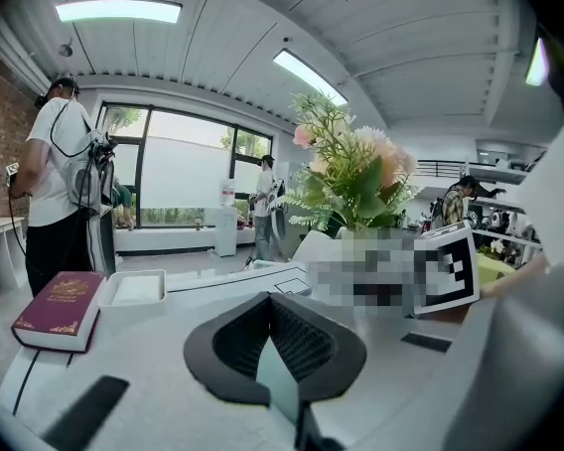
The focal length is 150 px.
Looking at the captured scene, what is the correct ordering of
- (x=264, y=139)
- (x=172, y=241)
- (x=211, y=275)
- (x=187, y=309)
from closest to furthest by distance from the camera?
(x=187, y=309) < (x=211, y=275) < (x=172, y=241) < (x=264, y=139)

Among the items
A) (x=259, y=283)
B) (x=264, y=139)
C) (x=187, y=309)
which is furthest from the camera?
(x=264, y=139)

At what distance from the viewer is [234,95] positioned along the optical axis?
2.058 metres

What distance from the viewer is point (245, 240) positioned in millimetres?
2971

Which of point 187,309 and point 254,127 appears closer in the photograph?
point 187,309

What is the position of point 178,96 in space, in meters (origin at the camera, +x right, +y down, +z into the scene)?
(-1.653, -2.112, 1.623)

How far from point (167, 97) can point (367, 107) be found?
10.833 ft

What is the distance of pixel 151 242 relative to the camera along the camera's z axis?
73.33 inches

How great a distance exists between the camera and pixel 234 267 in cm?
212.7

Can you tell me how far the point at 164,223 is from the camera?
7.276 ft

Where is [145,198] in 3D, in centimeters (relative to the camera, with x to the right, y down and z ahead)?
(-228.1, -44.6, 191.3)

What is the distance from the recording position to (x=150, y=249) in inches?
73.52

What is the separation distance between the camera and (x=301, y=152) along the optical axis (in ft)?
11.752

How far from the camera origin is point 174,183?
2.192 metres

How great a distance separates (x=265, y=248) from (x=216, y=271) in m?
0.770

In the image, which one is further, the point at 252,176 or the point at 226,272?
the point at 252,176

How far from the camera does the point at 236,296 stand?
0.353 meters

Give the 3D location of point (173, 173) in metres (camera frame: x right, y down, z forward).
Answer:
(-1.890, -0.911, 2.143)

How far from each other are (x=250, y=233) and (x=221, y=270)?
45.64 inches

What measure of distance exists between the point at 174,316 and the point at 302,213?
2.830 meters

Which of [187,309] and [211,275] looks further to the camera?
[211,275]

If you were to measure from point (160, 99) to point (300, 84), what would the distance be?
2.255m

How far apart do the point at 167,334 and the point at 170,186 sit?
2.769m
